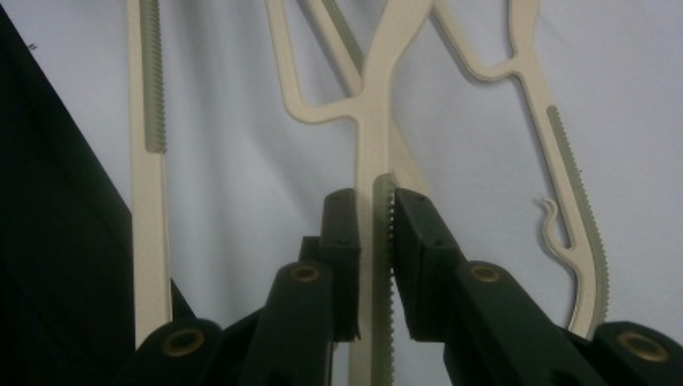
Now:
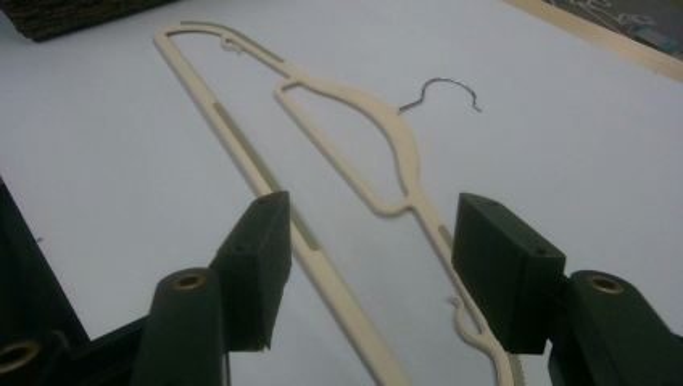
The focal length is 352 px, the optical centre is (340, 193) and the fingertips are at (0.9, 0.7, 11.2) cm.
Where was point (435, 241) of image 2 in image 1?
[538, 126]
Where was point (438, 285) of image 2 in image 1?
[530, 181]
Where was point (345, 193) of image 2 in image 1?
[431, 42]
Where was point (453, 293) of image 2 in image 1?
[546, 194]
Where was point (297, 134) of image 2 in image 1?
out of view
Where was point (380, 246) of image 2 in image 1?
[468, 121]
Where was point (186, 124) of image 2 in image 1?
out of view
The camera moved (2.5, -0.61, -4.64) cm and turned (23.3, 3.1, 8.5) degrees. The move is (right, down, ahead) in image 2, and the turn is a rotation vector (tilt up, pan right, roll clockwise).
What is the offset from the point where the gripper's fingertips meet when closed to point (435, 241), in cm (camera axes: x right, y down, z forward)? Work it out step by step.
Match in image 1: (538, 126)
Lens distortion: small
Without the rotation = (538, 126) rotated by (-23.3, -3.1, -8.5) degrees = (511, 244)
Parallax in x = 511 - 435 = 76 px
Pixels from centre = 511 - 340 = 171 px
Depth = (focal length · move right - pixels from centre · move ahead) / parallax = (352 · 2.5 - 171 · (-4.64)) / 76 = (880 - (-793.44)) / 76 = 1673.44 / 76 = 22.0 cm
Right of the camera = (x - centre x) · depth / focal length = (435 - 340) · 22.0 / 352 = 5.9 cm
Down from the camera = (y - centre y) · depth / focal length = (241 - 193) · 22.0 / 352 = 3.0 cm
Offset = (right, down, depth) - fingertips = (5.9, 3.0, 22.0) - (0.9, 0.7, 11.2) = (5.0, 2.3, 10.8) cm
Between the fingers? no
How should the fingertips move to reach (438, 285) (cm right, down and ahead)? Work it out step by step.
Match in image 1: (530, 181)
Lens distortion: small
Without the rotation = (530, 181) rotated by (-23.3, -3.1, -8.5) degrees = (522, 300)
Parallax in x = 522 - 438 = 84 px
Pixels from centre = 522 - 340 = 182 px
Depth = (focal length · move right - pixels from centre · move ahead) / parallax = (352 · 2.5 - 182 · (-4.64)) / 84 = (880 - (-844.48)) / 84 = 1724.48 / 84 = 20.5 cm
Right of the camera = (x - centre x) · depth / focal length = (438 - 340) · 20.5 / 352 = 5.7 cm
Down from the camera = (y - centre y) · depth / focal length = (285 - 193) · 20.5 / 352 = 5.4 cm
Offset = (right, down, depth) - fingertips = (5.7, 5.4, 20.5) - (0.9, 0.7, 11.2) = (4.8, 4.7, 9.3) cm
Between the fingers? no
